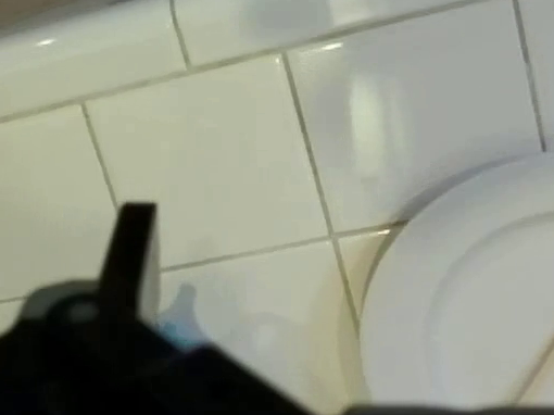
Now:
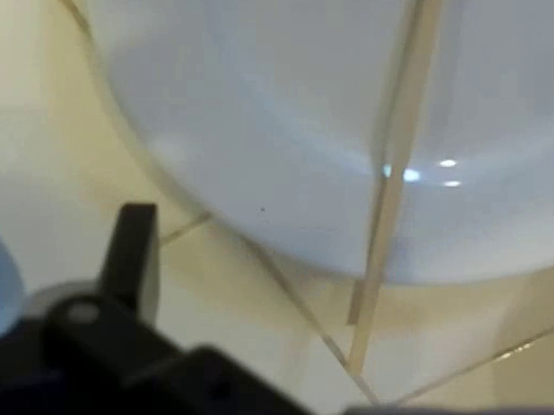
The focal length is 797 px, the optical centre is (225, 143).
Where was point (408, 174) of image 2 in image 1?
out of view
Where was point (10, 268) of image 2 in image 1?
hidden
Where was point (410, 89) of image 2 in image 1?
[522, 397]
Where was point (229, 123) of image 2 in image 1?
[415, 380]
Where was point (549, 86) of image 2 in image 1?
out of view
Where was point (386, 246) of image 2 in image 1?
out of view
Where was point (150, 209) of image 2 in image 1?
on the gripper
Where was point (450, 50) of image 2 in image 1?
[553, 384]
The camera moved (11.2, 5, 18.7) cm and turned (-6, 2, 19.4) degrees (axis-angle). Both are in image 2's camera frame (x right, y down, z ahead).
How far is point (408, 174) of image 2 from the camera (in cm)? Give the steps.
Match in image 1: out of view, so can't triangulate
Depth ~ 25.9 cm
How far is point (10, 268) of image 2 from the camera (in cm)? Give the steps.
Match in image 1: hidden, so can't triangulate
Depth ~ 29.2 cm
